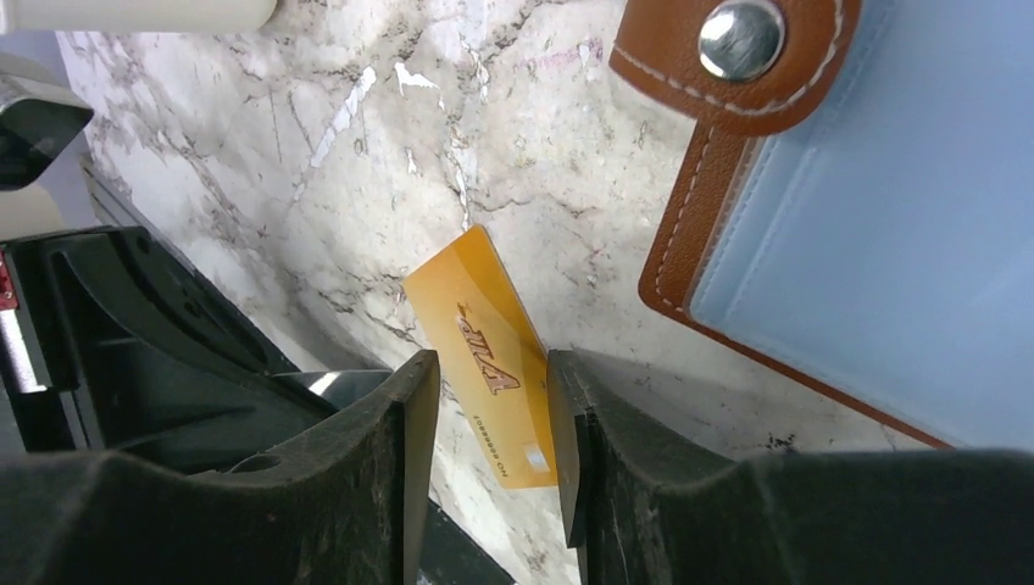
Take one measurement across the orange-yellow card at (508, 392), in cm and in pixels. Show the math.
Real size ≈ 8.6 cm
Opposite edges: (441, 252), (553, 484)
Size in pixels = √((553 − 441)² + (484 − 252)²) = 258 px
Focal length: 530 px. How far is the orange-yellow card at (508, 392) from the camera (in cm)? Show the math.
Distance from the camera = focal length × real size ÷ size in pixels = 530 × 8.6 ÷ 258 = 17.7 cm
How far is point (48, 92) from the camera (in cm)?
17.6
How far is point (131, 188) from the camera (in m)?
0.440
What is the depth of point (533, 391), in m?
0.167
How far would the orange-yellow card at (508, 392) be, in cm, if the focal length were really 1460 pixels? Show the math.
Distance from the camera = focal length × real size ÷ size in pixels = 1460 × 8.6 ÷ 258 = 48.7 cm
